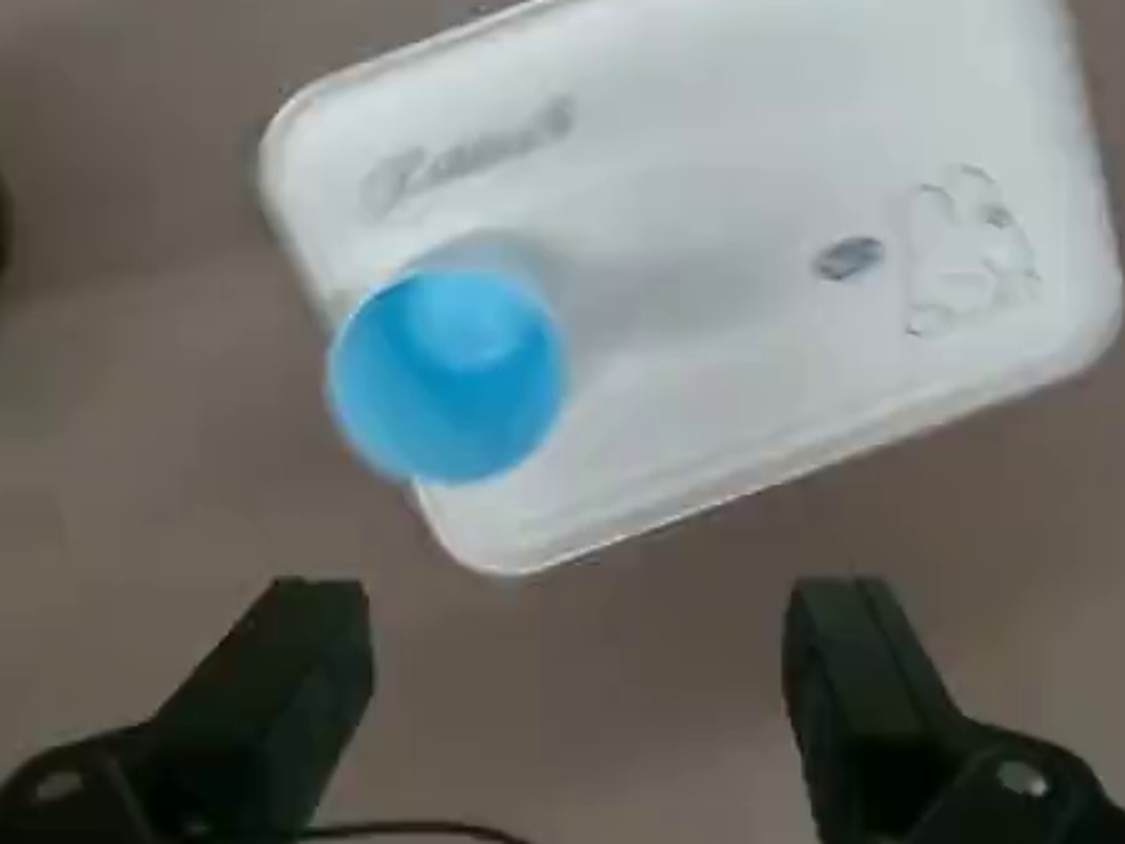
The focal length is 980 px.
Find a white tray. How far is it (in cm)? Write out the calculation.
Pixel: (691, 212)
Endpoints: (328, 359), (1080, 82)
Apparent size = √((1080 - 328)² + (359 - 82)²) = 801 px
True size ≈ 30.6 cm
Distance from the camera = focal length × true size / apparent size = 980 × 30.6 / 801 = 37.4 cm
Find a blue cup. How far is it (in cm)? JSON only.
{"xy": [450, 370], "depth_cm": 38.5}
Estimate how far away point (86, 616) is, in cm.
41.9
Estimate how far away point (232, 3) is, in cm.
35.4
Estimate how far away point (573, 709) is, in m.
0.45
